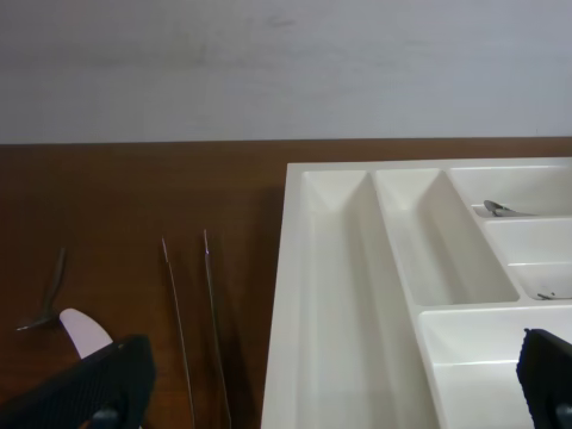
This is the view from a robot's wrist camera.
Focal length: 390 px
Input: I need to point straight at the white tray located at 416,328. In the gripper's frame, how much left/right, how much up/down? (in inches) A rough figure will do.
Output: right 2 in, down 4 in
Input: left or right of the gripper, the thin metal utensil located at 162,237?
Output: left
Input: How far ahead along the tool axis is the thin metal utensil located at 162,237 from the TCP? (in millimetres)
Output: 276 mm
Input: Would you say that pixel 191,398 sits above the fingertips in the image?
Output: no
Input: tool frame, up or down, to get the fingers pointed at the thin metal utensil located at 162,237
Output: down
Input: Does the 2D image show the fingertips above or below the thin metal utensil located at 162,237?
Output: below
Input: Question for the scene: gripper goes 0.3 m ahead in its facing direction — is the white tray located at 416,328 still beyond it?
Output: no
